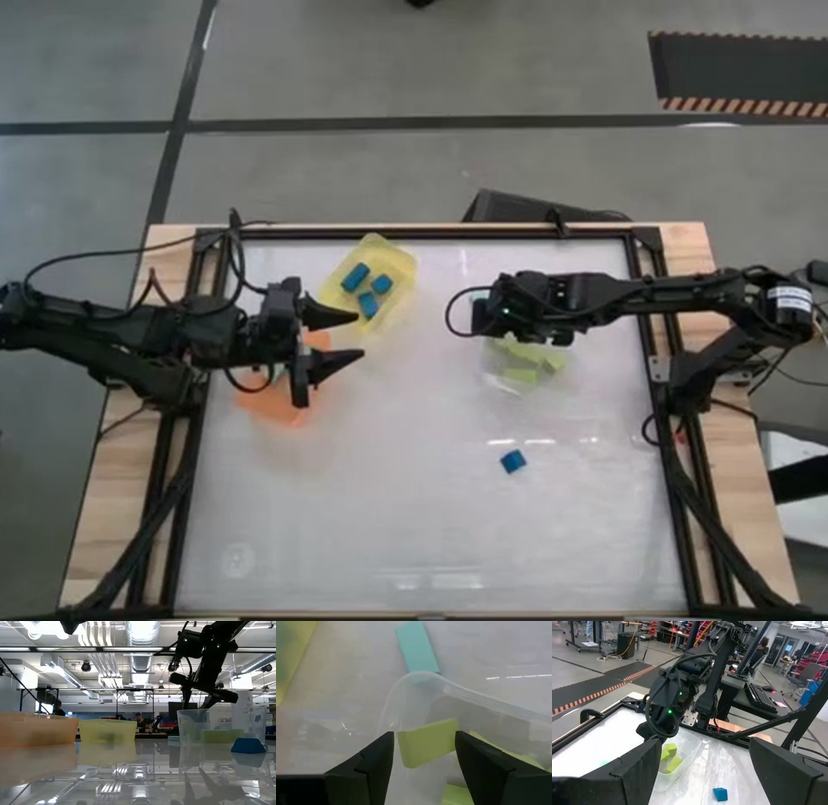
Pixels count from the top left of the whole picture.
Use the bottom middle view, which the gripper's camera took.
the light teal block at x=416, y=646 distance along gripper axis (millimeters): 90
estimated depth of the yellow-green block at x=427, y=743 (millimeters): 111
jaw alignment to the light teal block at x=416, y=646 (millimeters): left by 7, up by 59
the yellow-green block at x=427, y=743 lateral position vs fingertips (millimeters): left by 1
